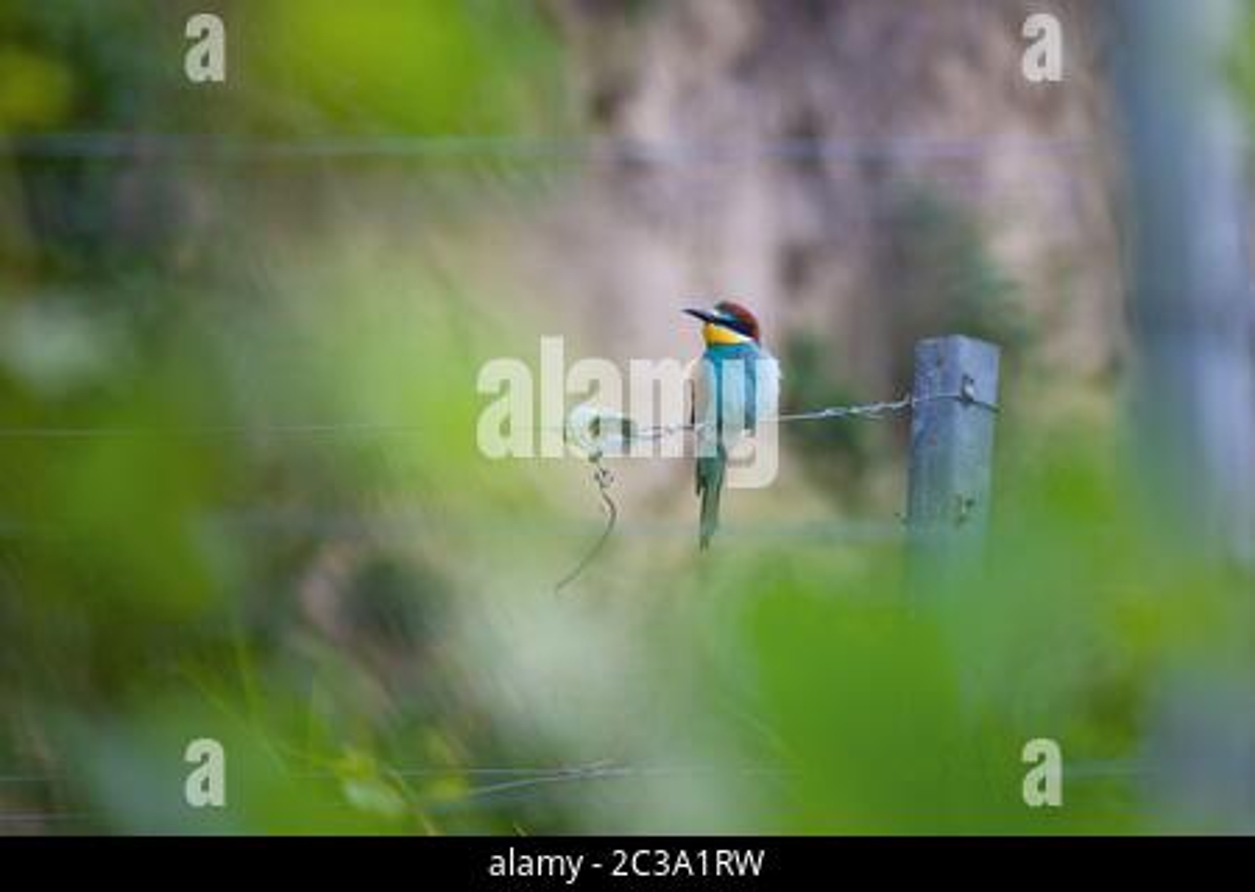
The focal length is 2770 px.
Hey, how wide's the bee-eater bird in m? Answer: 0.1m
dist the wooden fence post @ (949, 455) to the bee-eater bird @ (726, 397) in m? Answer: 0.3m
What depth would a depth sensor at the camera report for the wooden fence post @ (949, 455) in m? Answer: 2.6m
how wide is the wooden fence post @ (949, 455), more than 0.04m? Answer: yes
